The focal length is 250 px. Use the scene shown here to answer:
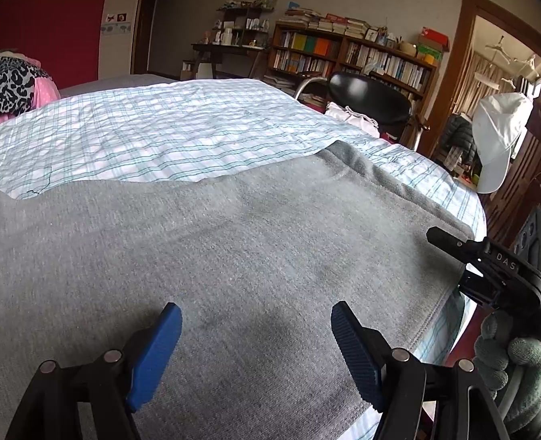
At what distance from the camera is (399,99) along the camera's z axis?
101.8 cm

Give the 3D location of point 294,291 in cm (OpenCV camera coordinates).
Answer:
(1.6, 4.7, 15.9)

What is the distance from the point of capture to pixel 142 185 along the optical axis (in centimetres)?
21.0

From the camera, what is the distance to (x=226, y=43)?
2.479 metres

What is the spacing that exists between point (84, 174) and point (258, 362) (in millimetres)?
297

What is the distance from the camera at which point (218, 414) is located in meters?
0.086

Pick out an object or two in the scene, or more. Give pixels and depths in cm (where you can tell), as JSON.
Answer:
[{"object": "black chair", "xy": [368, 99], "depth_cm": 105.3}, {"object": "white cap", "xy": [496, 139]}]

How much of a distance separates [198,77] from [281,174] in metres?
3.532

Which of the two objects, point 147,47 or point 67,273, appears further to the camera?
point 147,47

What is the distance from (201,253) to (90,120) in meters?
0.474

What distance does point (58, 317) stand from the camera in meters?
0.098

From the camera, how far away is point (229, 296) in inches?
5.72

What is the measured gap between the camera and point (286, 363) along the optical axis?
11.9cm

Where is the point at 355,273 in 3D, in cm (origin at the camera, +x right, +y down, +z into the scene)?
(6.7, 4.1, 18.4)

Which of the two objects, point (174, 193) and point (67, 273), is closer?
point (67, 273)

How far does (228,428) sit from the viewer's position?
0.268 feet

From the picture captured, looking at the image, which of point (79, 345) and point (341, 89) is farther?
point (341, 89)

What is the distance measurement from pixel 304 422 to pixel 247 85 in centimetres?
87.1
